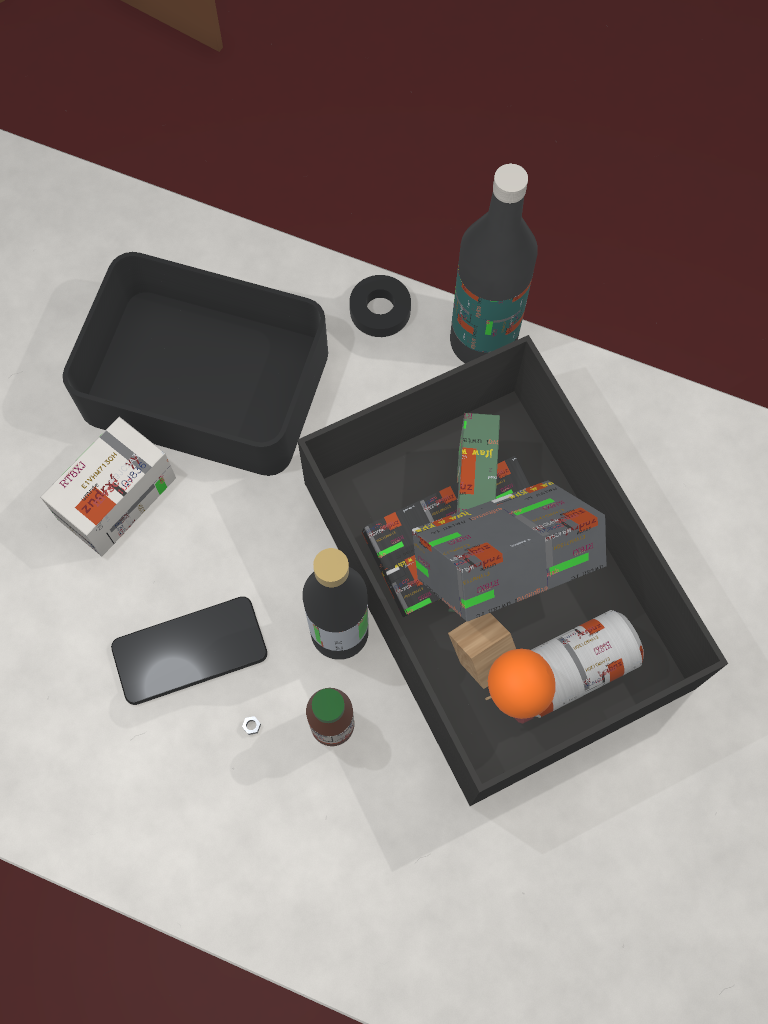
- distance from the bin at (199, 362) to the bottle at (330, 716)? [cm] Write numbers in words.
- Forty-five centimetres.
- distance camera the bin at (199, 362)
[cm] Write numbers in words.
- One hundred thirty-two centimetres.
- Any idea how far the box at (109, 486) is from the surface at (295, 57)? [cm] Write numbers in words.
- One hundred fifty-nine centimetres.
- Less than 150 centimetres between the lens and the bottle at (330, 716)?
- Yes.
- Where along the depth axis is the box at (109, 486), counting from the camera? [cm] Write numbers in words.
- One hundred twenty centimetres.
- Work out how far the surface at (57, 368) is from the camera's viewpoint. [cm] Write numbers in words.
- One hundred thirty-two centimetres.
